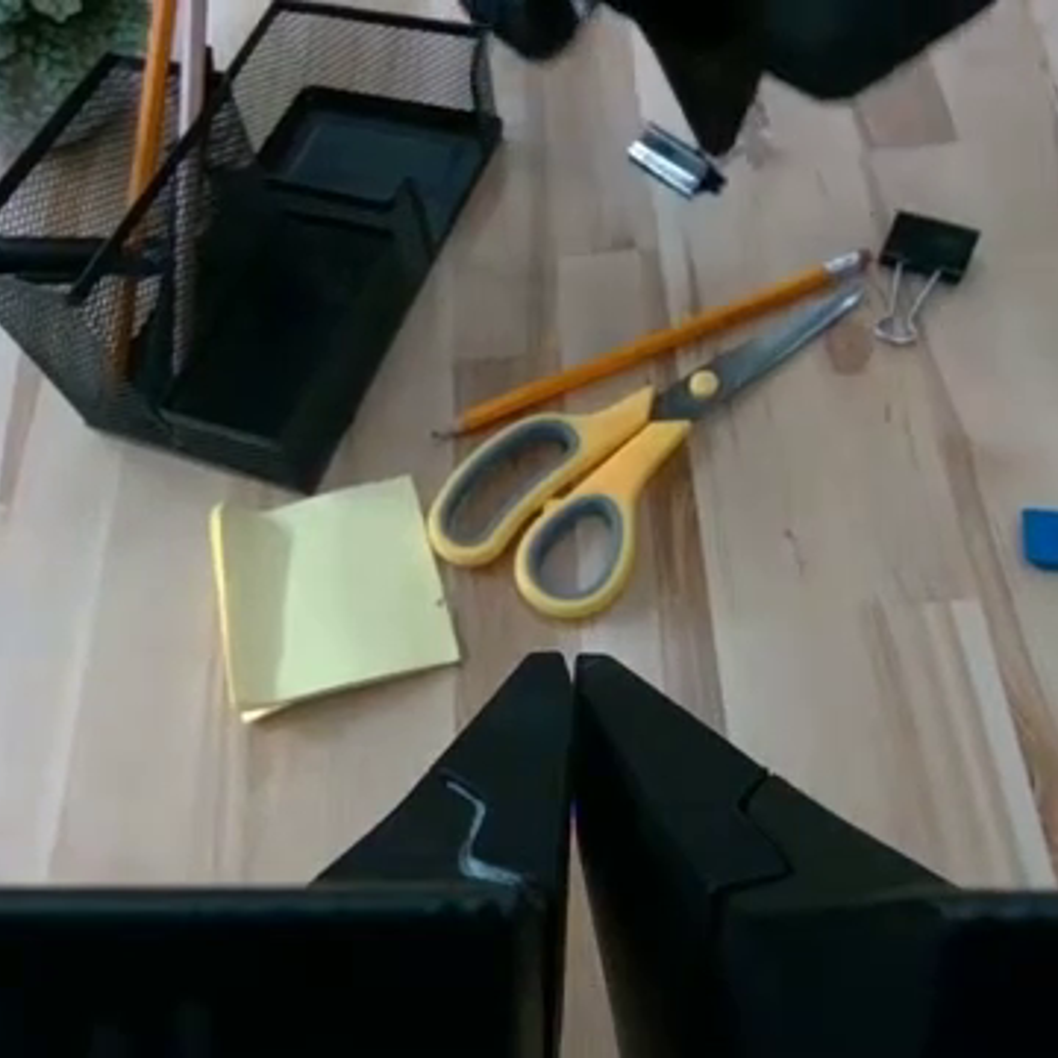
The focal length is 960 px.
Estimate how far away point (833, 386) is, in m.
0.358
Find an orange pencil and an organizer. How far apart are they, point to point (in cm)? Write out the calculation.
Orange pencil: at (706, 324), depth: about 37.2 cm
Organizer: at (204, 307), depth: about 35.1 cm
Offset in the image plane: about 19.0 cm
Depth offset = 37.2 - 35.1 = 2.1 cm
Total distance = sqrt(offset in the image plane^2 + depth offset^2) = sqrt(19.0^2 + 2.1^2) = 19.1 cm
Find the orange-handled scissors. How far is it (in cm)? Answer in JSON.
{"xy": [621, 439], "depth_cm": 35.1}
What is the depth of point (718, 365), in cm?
36.5
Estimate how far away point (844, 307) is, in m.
0.371
